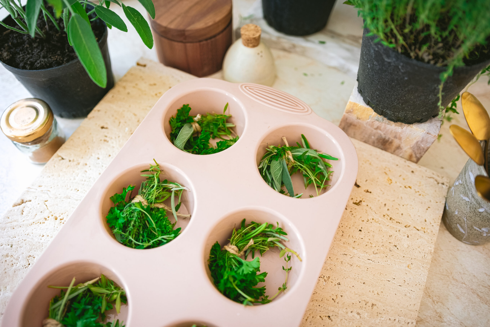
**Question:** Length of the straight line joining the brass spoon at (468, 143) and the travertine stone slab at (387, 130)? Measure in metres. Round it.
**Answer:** My estimate is 0.09 m.

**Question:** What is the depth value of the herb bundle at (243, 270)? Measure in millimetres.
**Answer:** Its depth is about 288 mm.

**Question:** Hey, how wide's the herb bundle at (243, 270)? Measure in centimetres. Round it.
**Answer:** About 7 cm across.

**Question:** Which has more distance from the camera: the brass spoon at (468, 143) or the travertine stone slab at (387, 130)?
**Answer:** The travertine stone slab is the farther one.

